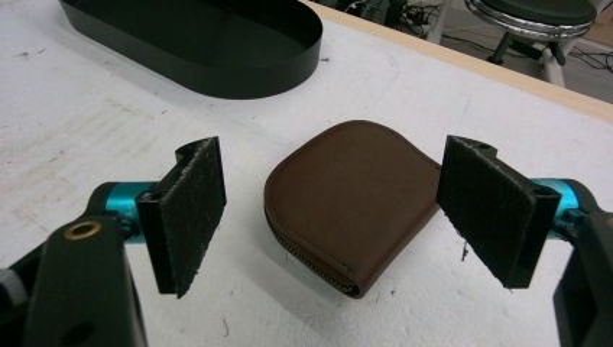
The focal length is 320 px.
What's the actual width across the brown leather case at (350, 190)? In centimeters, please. About 8.3 cm, judging by the image.
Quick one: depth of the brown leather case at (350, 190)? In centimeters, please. Approximately 17.9 cm.
